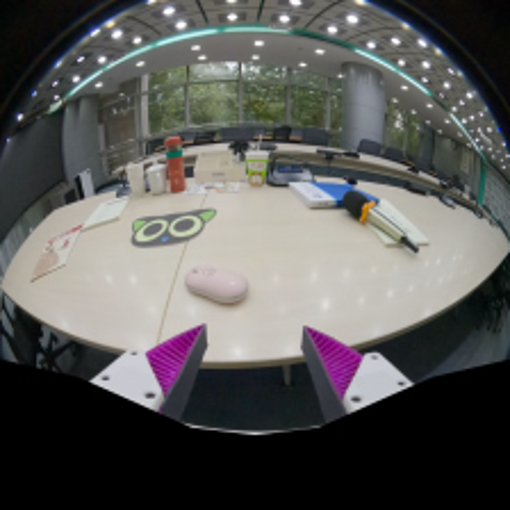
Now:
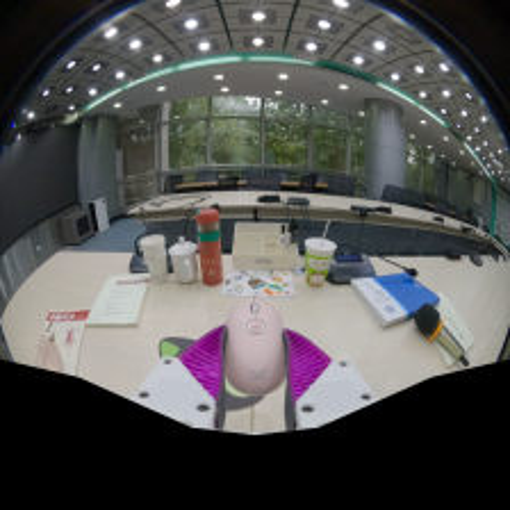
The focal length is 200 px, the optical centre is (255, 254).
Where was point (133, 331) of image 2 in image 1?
[116, 222]
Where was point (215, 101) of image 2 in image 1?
[192, 68]
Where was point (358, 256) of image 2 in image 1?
[299, 168]
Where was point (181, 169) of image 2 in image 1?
[160, 133]
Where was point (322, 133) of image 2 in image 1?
[304, 94]
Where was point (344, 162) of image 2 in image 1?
[324, 120]
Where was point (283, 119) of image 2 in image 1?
[264, 81]
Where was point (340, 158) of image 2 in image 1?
[322, 117]
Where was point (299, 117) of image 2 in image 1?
[280, 79]
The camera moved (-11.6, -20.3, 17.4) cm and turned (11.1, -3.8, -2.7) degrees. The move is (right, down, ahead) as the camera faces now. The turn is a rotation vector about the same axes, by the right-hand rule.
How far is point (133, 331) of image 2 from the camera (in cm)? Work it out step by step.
In image 1: (116, 222)
Lens distortion: too large to triangulate
Estimated depth ≈ 38.8 cm
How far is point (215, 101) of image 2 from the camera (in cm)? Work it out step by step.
In image 1: (192, 68)
Lens distortion: too large to triangulate
Estimated depth ≈ 386.3 cm
